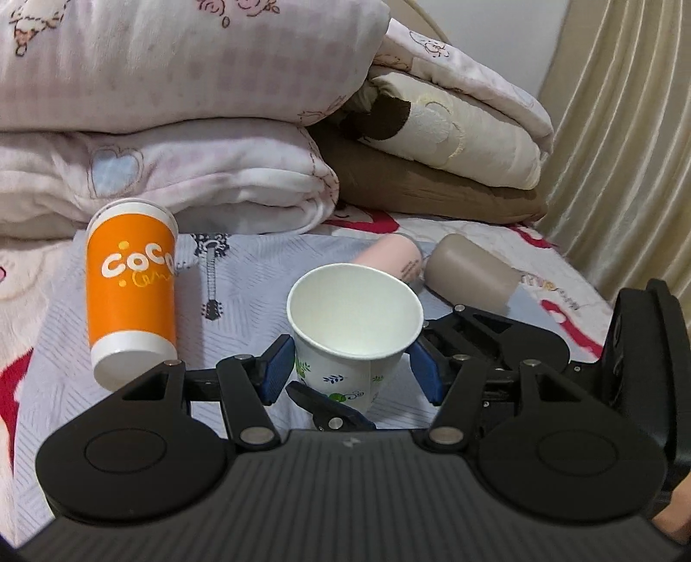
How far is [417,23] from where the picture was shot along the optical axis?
74.4 cm

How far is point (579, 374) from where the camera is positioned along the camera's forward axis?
130 millimetres

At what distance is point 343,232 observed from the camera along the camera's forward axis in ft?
1.511

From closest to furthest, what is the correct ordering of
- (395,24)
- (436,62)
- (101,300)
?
1. (101,300)
2. (395,24)
3. (436,62)

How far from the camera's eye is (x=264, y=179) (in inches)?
13.05

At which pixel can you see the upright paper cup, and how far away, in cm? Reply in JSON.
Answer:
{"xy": [355, 320], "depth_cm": 17.1}

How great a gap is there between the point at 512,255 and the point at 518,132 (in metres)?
0.284

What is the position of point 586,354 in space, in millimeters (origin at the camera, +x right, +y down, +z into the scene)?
(405, 147, 426)

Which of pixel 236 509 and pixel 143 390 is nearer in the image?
pixel 236 509

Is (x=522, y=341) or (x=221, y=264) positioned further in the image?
(x=221, y=264)

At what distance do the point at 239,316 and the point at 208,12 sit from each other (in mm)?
283

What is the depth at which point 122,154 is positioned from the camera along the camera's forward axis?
262mm

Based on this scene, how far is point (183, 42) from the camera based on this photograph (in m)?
0.210

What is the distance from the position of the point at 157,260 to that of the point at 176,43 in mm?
200

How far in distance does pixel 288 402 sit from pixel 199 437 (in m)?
0.166

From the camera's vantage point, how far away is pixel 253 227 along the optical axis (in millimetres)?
371

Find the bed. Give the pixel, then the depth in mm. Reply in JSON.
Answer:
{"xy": [242, 277], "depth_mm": 304}

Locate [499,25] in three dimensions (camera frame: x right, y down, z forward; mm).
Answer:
(548, -886, 834)

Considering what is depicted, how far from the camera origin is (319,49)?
0.916 feet
